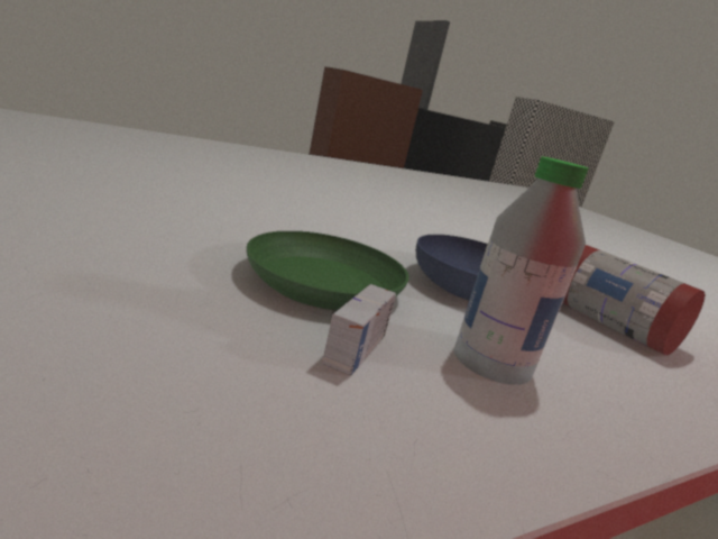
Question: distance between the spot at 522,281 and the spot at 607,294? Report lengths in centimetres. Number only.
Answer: 20

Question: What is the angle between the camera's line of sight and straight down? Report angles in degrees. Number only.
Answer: 70

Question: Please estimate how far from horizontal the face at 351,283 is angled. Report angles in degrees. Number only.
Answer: 0

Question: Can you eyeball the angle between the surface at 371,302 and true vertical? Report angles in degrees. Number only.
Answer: 90

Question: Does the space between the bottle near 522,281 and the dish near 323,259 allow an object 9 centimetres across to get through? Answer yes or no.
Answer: no

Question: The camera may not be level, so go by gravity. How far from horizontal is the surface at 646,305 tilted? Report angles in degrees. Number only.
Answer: 75

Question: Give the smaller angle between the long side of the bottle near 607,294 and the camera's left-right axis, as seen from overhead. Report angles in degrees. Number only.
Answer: 53

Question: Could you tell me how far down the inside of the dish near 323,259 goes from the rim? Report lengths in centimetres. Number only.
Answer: 2

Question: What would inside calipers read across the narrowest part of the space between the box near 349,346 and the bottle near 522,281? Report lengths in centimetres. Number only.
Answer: 5

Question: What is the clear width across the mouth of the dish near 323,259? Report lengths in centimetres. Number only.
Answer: 14

